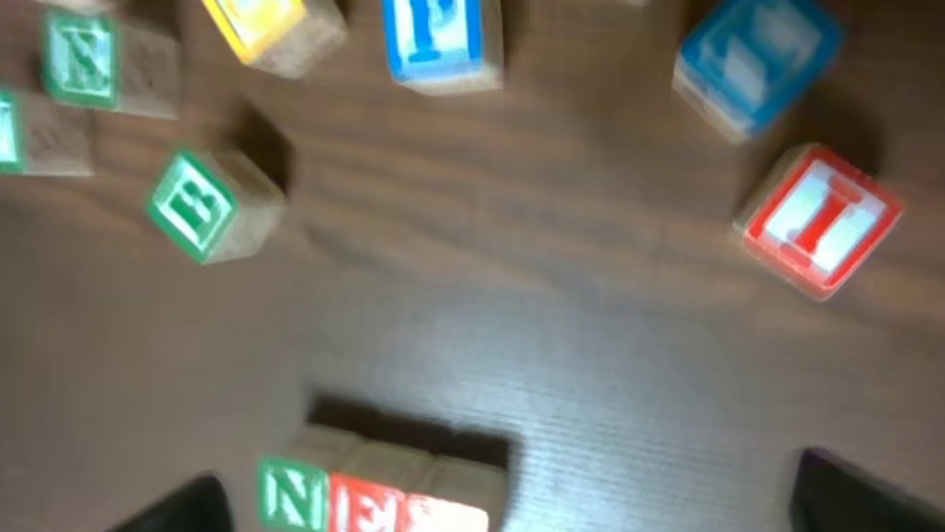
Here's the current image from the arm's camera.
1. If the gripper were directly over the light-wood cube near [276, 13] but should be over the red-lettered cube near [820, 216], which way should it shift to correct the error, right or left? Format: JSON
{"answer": "right"}
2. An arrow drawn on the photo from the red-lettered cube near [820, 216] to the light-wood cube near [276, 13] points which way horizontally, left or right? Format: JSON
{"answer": "left"}
